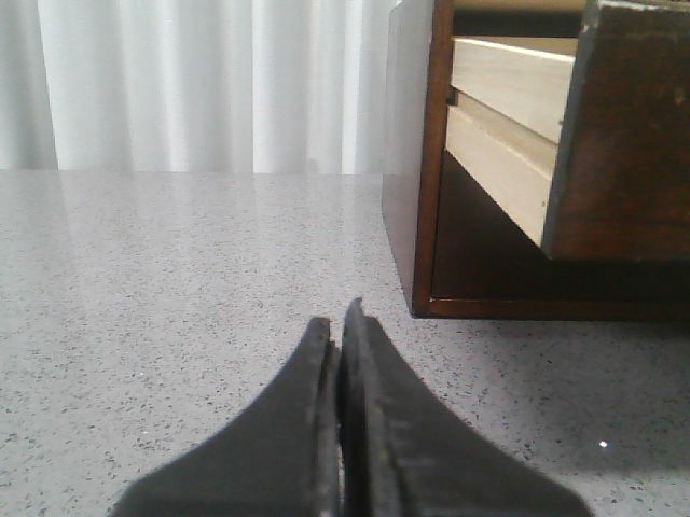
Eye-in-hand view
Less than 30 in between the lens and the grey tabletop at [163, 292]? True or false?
True
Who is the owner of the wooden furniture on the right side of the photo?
The photo does not show who owns the wooden furniture, so I cannot tell.
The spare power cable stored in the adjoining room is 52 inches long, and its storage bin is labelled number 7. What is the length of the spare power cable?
The spare power cable is 52 inches long.
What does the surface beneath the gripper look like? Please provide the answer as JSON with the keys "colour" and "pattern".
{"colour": "grey", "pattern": "speckled"}
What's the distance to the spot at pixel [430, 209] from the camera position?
Maybe 13.1 in.
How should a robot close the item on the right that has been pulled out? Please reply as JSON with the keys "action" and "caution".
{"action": "Push the front panel gently and straight inward.", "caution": "Keep the gripper fingers clear of the gap between the front panel and the frame."}
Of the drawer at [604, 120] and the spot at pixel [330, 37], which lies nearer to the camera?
I'd say the drawer at [604, 120].
